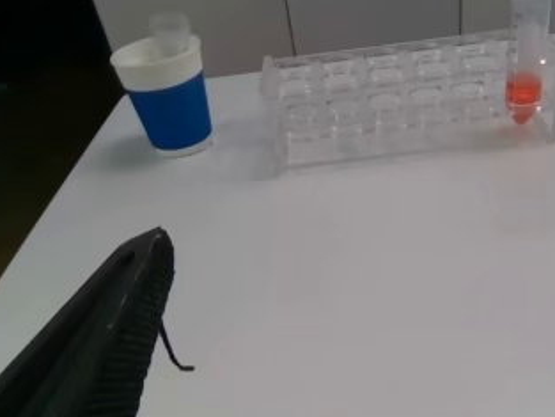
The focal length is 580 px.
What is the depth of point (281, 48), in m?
1.342
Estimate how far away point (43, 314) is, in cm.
38.4
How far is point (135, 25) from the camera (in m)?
1.238
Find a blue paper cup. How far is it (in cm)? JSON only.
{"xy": [164, 84], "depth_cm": 48.3}
